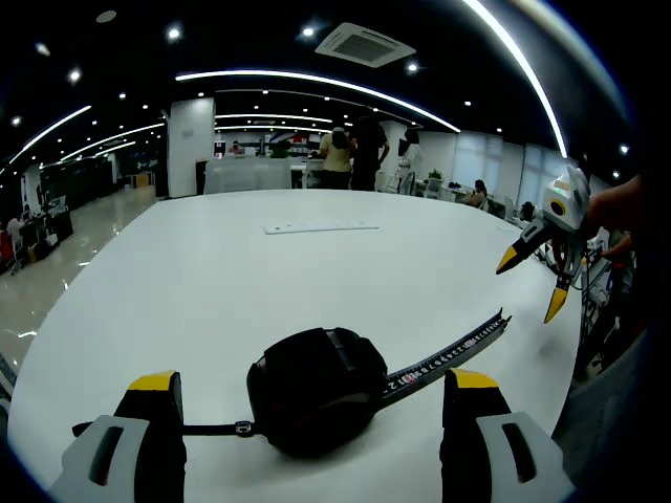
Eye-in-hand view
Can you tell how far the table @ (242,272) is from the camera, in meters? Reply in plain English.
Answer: I'd say 0.32 m.
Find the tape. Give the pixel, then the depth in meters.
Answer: (316,410), 0.10 m
